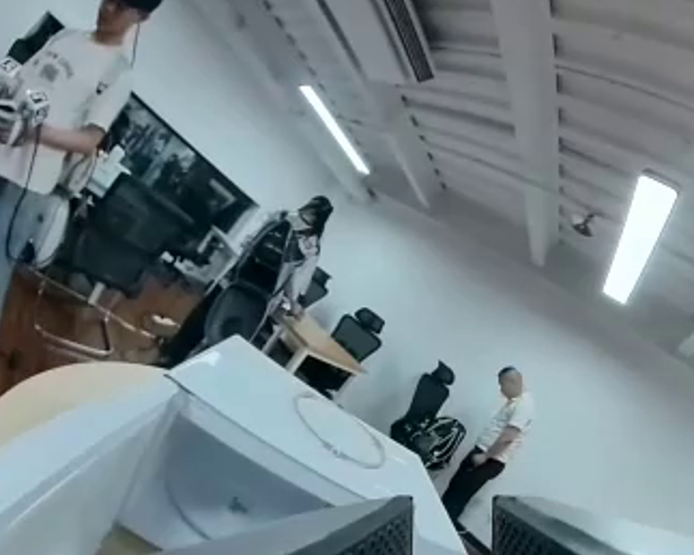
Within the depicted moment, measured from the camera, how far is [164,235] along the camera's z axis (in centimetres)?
189.6

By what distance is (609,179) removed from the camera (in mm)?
1866

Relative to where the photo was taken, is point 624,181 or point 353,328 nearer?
point 624,181

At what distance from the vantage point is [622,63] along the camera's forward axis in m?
1.239

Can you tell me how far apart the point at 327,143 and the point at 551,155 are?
9.833ft

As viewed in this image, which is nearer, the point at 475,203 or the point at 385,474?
the point at 385,474

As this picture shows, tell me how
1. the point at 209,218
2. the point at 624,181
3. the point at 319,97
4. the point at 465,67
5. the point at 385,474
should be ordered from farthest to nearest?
the point at 209,218 > the point at 319,97 > the point at 465,67 > the point at 624,181 > the point at 385,474

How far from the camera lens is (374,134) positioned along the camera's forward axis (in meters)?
3.981

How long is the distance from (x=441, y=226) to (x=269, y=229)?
2485 mm

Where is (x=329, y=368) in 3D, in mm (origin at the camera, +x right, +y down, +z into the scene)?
(-184, 847, 3052)

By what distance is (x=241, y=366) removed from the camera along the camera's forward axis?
517 mm

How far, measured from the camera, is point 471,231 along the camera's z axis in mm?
3702

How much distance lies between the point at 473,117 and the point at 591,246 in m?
1.661

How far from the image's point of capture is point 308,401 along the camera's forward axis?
54.3cm

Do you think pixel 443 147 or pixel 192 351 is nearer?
pixel 192 351

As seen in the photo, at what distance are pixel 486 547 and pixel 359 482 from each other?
116.49 inches

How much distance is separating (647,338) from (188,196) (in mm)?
5389

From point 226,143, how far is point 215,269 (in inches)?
63.46

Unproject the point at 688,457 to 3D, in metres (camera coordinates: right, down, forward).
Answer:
(2.822, 1.469, 1.457)

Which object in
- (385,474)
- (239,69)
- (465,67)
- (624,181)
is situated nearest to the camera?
(385,474)

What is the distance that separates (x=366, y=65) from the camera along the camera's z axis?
261.5 cm

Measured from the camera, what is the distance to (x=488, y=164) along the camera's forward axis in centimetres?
290.1

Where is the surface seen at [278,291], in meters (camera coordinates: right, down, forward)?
(-0.448, 0.086, 2.211)
